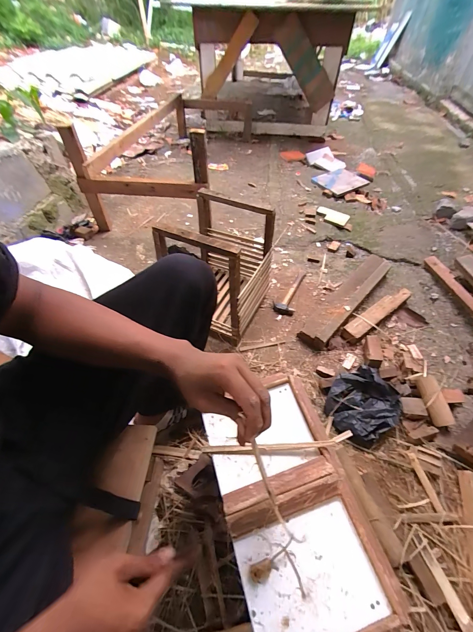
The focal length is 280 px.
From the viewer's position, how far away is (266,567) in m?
0.39

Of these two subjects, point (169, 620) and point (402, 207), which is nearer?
point (169, 620)

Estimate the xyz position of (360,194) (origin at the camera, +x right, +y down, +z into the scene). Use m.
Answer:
(0.757, -0.736, 1.694)

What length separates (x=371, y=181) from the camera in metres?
1.79

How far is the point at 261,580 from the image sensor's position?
37.6cm

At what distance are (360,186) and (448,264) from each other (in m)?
0.76

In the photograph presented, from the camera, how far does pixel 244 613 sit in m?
0.57

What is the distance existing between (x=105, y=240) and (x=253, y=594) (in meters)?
1.40

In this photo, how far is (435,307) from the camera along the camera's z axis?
1.10 meters

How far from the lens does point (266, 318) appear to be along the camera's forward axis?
41.28 inches

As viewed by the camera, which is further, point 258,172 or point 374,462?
point 258,172

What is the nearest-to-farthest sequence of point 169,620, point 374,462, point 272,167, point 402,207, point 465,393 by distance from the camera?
point 169,620 → point 374,462 → point 465,393 → point 402,207 → point 272,167

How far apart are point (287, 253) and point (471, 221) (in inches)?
39.26

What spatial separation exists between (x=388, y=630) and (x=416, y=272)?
123.0cm

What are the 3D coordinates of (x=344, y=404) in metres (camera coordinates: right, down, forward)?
(0.313, 0.258, 0.809)

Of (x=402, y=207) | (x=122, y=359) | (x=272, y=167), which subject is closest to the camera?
(x=122, y=359)

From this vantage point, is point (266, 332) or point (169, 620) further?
point (266, 332)

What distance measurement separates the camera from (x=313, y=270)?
123.4 centimetres

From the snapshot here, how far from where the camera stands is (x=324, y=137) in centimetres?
232.7

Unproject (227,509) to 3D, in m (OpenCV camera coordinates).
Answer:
(-0.013, 0.285, 0.410)

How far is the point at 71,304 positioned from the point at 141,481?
338mm

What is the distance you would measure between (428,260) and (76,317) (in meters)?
1.39

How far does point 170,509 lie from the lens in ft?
2.19
